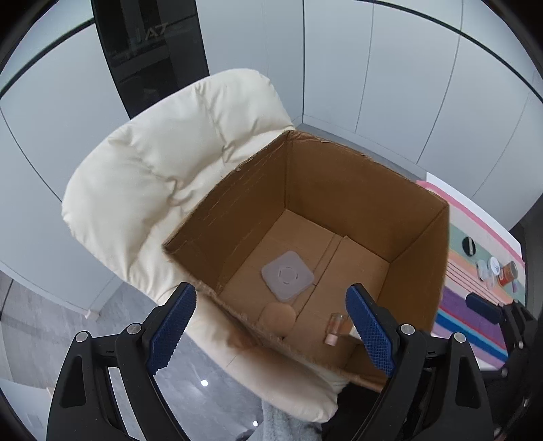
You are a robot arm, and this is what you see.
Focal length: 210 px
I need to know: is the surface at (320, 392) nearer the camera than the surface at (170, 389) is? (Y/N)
Y

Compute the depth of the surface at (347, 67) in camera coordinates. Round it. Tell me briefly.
The surface at (347, 67) is at a depth of 0.90 m.

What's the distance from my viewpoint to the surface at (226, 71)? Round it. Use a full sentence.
From the lens, the surface at (226, 71) is about 0.35 m away.

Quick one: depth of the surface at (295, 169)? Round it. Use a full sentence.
Measured from the camera, the surface at (295, 169) is 0.38 m away.

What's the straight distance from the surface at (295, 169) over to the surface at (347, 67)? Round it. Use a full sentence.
In the real scene, the surface at (295, 169) and the surface at (347, 67) are separated by 1.08 m, point to point.

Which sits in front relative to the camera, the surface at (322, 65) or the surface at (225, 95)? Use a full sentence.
Of the surface at (322, 65) and the surface at (225, 95), the camera is closer to the surface at (225, 95).

